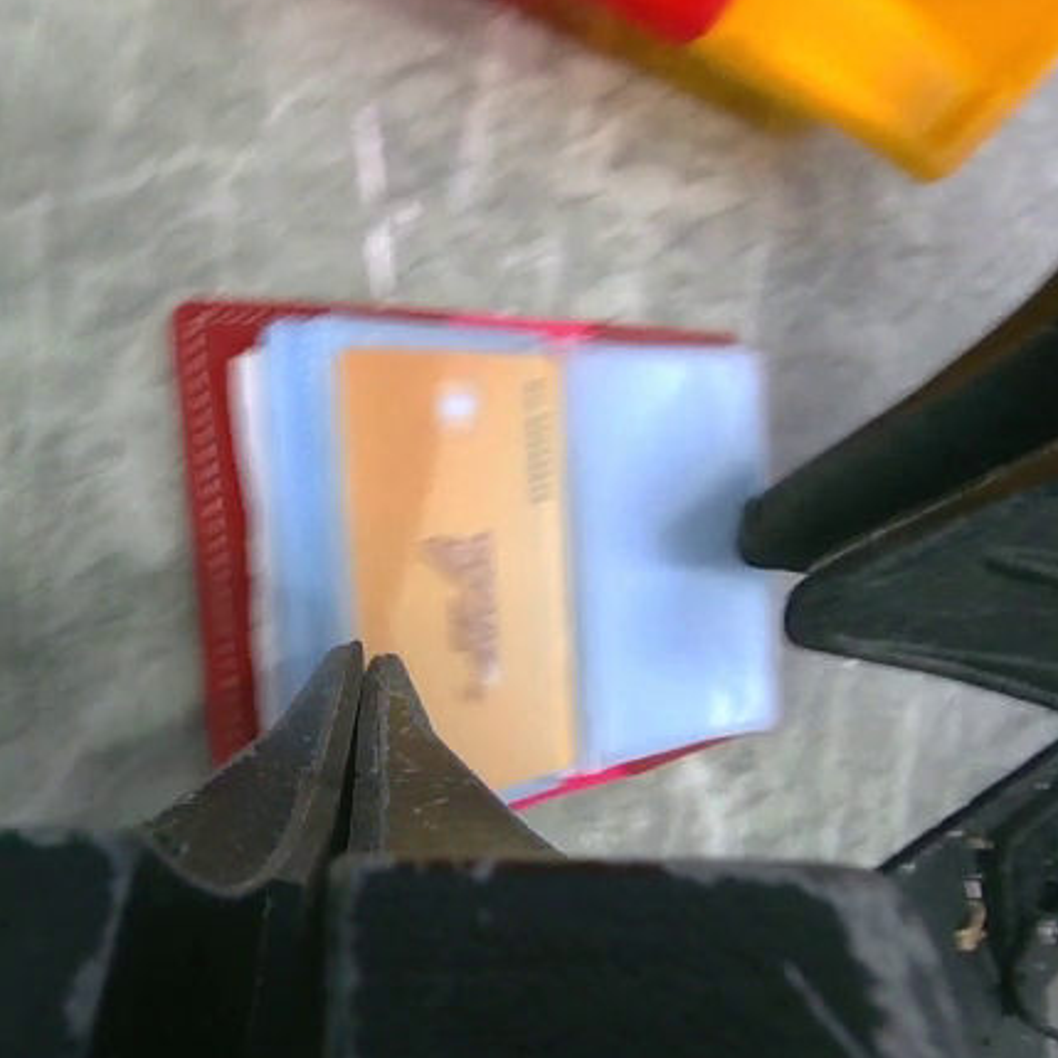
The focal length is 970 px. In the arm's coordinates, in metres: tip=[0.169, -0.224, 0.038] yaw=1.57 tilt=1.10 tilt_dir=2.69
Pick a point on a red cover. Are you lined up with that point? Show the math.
Red cover: at (215, 331)
Spot straight below the gripper: (279, 665)
Offset right in the picture ≈ -0.013 m
Offset up in the picture ≈ 0.057 m
Picture right, in the arm's axes = (cos(yaw), sin(yaw)) = (cos(1.57), sin(1.57)) = (0.001, 1.000)
Picture up, in the arm's axes = (-sin(yaw), cos(yaw)) = (-1.000, 0.001)
Move = offset right · picture right + offset up · picture up = -0.013 · (0.001, 1.000) + 0.057 · (-1.000, 0.001) = (-0.057, -0.013) m
Goal = tip + move = (0.169, -0.224) + (-0.057, -0.013) = (0.112, -0.237) m
Length of the move = √((-0.057)² + (-0.013)²) = 0.058 m
Lined up (within 0.02 m)? 0.058 ≥ 0.02, so no
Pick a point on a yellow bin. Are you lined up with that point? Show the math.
Yellow bin: at (911, 53)
Spot straight below the gripper: (279, 665)
Offset right in the picture ≈ 0.147 m
Offset up in the picture ≈ 0.148 m
Picture right, in the arm's axes = (cos(yaw), sin(yaw)) = (cos(1.57), sin(1.57)) = (0.001, 1.000)
Picture up, in the arm's axes = (-sin(yaw), cos(yaw)) = (-1.000, 0.001)
Move = offset right · picture right + offset up · picture up = 0.147 · (0.001, 1.000) + 0.148 · (-1.000, 0.001) = (-0.148, 0.147) m
Goal = tip + move = (0.169, -0.224) + (-0.148, 0.147) = (0.021, -0.077) m
Length of the move = √((-0.148)² + 0.147²) = 0.209 m
Lined up (within 0.02 m)? 0.209 ≥ 0.02, so no
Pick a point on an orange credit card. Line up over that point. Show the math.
Orange credit card: at (455, 484)
Spot straight below the gripper: (279, 665)
Offset right in the picture ≈ 0.031 m
Offset up in the picture ≈ 0.034 m
Picture right, in the arm's axes = (cos(yaw), sin(yaw)) = (cos(1.57), sin(1.57)) = (0.001, 1.000)
Picture up, in the arm's axes = (-sin(yaw), cos(yaw)) = (-1.000, 0.001)
Move = offset right · picture right + offset up · picture up = 0.031 · (0.001, 1.000) + 0.034 · (-1.000, 0.001) = (-0.034, 0.031) m
Goal = tip + move = (0.169, -0.224) + (-0.034, 0.031) = (0.135, -0.193) m
Length of the move = √((-0.034)² + 0.031²) = 0.046 m
Lined up to begin with (within 0.02 m)? 0.046 ≥ 0.02, so no
